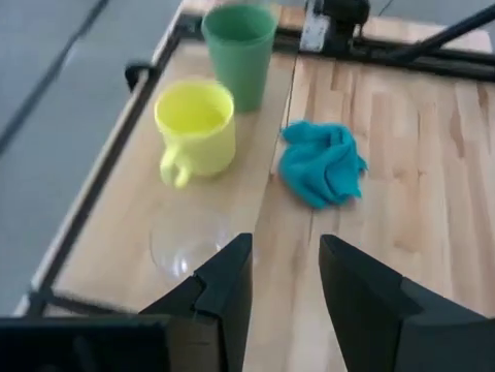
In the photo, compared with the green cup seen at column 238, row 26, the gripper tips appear lower.
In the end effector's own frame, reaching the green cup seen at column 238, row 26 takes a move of 3.5 centimetres left, 10.7 centimetres up and 38.6 centimetres forward.
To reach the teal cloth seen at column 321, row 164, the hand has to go right.
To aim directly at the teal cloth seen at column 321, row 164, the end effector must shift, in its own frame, down.
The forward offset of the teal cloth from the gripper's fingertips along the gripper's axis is 42.4 centimetres.
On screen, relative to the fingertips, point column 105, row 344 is lower.
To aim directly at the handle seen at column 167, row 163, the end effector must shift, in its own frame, down.
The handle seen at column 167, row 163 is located 25.7 centimetres from the end effector's fingertips.
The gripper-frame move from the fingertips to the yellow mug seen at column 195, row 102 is 8.4 centimetres left, 1.6 centimetres up and 30.9 centimetres forward.
